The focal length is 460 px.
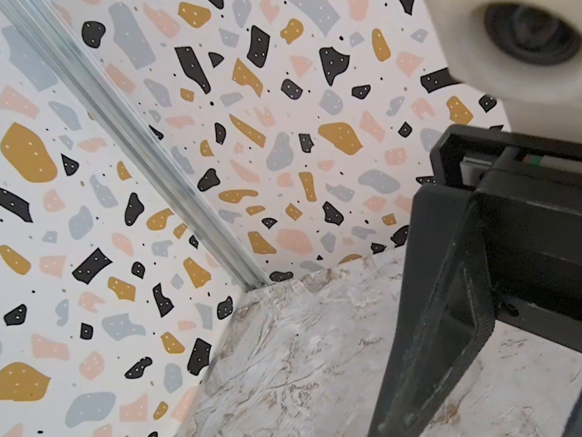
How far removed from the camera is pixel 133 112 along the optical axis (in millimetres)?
748

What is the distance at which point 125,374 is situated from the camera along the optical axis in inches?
25.09

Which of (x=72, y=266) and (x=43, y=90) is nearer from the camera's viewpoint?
(x=72, y=266)

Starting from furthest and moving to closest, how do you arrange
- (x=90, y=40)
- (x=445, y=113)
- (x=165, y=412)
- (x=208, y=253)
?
1. (x=208, y=253)
2. (x=90, y=40)
3. (x=165, y=412)
4. (x=445, y=113)

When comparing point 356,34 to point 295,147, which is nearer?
point 356,34

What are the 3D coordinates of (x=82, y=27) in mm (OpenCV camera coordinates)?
(-249, -218, 697)

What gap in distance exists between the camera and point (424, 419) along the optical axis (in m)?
0.129

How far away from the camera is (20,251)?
1.954ft

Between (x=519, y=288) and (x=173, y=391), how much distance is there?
2.039 ft

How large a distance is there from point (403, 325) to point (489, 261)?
51mm

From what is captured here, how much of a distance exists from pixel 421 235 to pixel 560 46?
6.8cm

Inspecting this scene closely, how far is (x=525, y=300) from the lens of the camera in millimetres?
147

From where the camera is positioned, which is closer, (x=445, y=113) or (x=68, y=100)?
(x=445, y=113)

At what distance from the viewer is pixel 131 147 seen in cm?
74.9

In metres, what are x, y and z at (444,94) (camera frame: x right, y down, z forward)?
(0.200, -0.148, 0.585)

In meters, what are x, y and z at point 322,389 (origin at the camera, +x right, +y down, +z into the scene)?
(0.039, 0.191, 0.530)

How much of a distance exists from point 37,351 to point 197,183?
1.053 ft

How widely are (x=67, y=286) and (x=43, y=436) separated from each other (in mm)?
164

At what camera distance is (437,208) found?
135 mm

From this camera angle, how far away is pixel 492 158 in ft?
0.479

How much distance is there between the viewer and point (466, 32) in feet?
0.270

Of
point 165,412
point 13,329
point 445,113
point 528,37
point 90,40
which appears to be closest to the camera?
point 528,37

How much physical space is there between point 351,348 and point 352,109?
0.299 metres
